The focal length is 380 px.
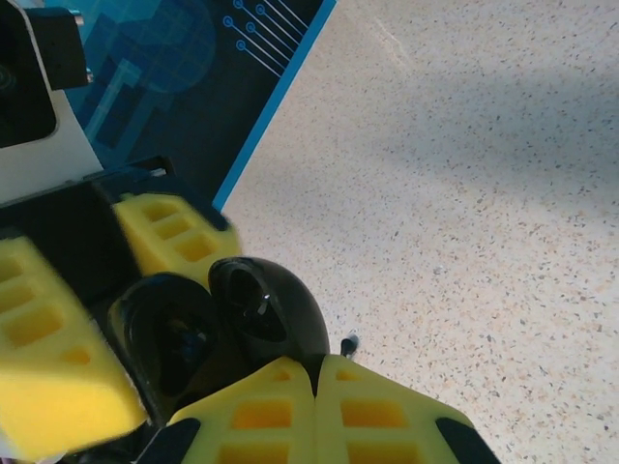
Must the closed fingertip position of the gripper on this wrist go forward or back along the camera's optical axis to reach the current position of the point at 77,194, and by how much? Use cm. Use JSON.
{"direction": "forward", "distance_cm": 3.8}

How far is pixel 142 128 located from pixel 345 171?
1.306 feet

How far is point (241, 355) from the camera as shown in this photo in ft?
0.30

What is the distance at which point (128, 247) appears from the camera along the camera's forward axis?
125 millimetres

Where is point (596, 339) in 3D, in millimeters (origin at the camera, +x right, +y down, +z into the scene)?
(179, 65, 235)

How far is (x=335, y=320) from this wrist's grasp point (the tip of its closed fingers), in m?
0.31

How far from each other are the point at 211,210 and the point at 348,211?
0.33 meters

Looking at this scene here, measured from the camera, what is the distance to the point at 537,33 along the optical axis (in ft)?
1.15

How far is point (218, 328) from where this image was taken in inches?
3.51

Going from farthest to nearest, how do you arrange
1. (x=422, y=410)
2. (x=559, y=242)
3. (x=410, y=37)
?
(x=410, y=37)
(x=559, y=242)
(x=422, y=410)

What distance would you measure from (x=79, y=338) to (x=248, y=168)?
616mm

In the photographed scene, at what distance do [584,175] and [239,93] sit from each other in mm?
606

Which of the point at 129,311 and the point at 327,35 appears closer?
the point at 129,311

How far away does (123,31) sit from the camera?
1.958ft

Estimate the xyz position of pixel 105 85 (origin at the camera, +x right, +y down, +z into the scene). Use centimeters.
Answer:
(-33.3, -24.5, 60.9)

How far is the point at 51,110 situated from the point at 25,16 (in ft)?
0.09

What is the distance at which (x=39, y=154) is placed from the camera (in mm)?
132

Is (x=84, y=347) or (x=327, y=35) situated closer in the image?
(x=84, y=347)

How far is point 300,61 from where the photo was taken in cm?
71.2

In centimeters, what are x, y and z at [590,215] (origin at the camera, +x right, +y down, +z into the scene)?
(19.6, -1.5, 26.3)

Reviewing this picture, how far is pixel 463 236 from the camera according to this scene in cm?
32.8

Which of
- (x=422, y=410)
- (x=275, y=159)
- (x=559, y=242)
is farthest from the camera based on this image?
(x=275, y=159)

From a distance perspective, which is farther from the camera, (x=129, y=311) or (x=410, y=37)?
(x=410, y=37)

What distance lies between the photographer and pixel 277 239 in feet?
1.75

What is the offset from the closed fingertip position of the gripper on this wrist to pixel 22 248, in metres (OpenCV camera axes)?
(-0.081, -0.031, 0.010)

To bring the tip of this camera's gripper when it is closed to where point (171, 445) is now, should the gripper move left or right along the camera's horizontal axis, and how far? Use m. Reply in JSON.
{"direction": "left", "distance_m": 0.022}

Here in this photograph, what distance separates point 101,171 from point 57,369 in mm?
93
